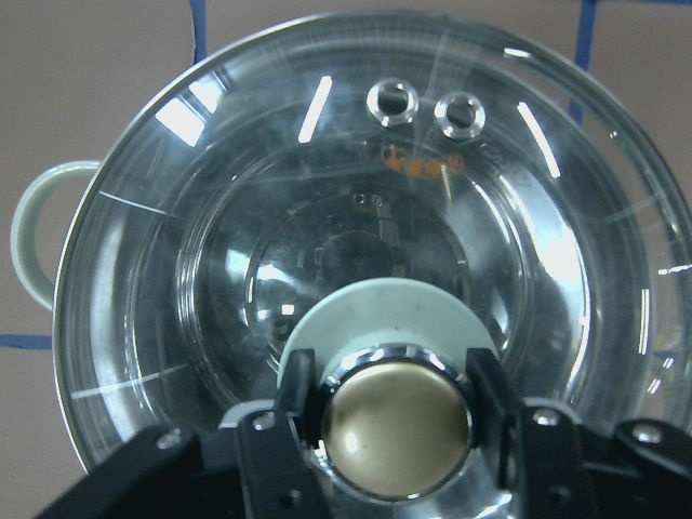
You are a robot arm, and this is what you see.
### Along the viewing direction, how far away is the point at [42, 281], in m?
0.212 m

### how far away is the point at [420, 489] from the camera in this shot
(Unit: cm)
13.6 cm

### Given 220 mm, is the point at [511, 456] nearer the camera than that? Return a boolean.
true

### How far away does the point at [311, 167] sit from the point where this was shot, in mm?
220 mm

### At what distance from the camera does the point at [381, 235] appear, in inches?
9.0 in

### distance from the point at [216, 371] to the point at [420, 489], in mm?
133 mm

